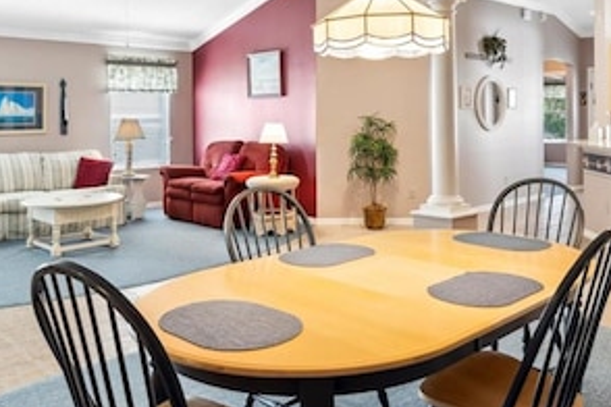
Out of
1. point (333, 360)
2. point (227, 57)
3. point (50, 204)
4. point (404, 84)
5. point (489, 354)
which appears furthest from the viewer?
point (227, 57)

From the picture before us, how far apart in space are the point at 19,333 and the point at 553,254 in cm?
305

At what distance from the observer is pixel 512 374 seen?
6.81 ft

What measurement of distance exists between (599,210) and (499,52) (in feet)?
8.23

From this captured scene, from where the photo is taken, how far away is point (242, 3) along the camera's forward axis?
754cm

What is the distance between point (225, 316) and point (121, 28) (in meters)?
6.99

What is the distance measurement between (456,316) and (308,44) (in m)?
5.41

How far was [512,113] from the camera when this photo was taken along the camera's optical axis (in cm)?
795

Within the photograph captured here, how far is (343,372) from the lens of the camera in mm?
1496

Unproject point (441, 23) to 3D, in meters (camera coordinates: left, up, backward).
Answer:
(-0.50, 0.65, -2.15)

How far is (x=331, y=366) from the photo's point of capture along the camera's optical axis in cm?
151

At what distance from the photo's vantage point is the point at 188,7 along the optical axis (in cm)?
747

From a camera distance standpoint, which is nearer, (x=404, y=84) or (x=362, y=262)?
(x=362, y=262)

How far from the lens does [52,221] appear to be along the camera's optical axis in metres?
5.63

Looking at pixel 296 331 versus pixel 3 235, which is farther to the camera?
pixel 3 235

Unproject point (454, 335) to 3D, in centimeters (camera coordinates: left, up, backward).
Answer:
(-39, -34, -167)

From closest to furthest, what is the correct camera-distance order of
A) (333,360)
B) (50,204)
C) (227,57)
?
(333,360) → (50,204) → (227,57)

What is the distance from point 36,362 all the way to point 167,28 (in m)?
5.76

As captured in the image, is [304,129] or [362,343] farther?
[304,129]

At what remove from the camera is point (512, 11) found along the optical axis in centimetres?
772

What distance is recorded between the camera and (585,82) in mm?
9734

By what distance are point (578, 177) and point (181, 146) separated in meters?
5.91

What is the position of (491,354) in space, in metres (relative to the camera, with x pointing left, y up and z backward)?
(-0.66, -0.52, -2.26)
